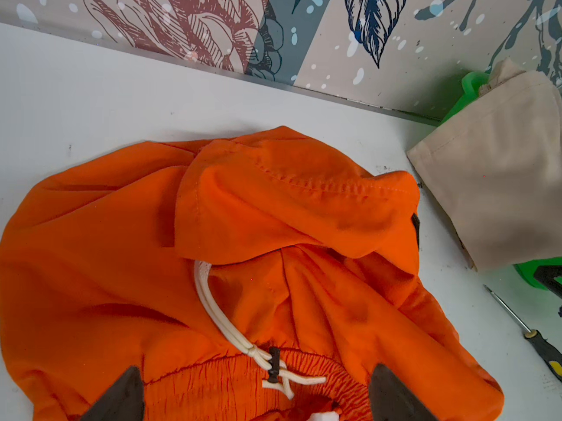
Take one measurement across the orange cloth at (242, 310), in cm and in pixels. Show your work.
Real size ≈ 32.5 cm
Edges: (1, 337), (425, 290)
Size in the image = √((425 − 1)² + (337 − 290)²) = 427 px
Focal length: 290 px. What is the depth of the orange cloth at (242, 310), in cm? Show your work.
Distance = focal length × real size / size in the image = 290 × 32.5 / 427 = 22.1 cm
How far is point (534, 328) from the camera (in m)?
0.417
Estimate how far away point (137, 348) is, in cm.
19.5
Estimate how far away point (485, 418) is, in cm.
21.2
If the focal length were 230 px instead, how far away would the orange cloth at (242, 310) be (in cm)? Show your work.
Distance = focal length × real size / size in the image = 230 × 32.5 / 427 = 17.5 cm
